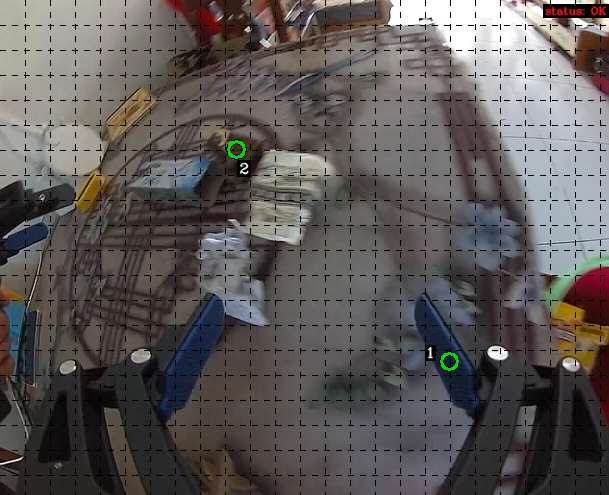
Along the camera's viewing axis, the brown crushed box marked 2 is 34.2cm out.
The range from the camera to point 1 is 7.9cm.
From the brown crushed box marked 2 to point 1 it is 33.6cm.
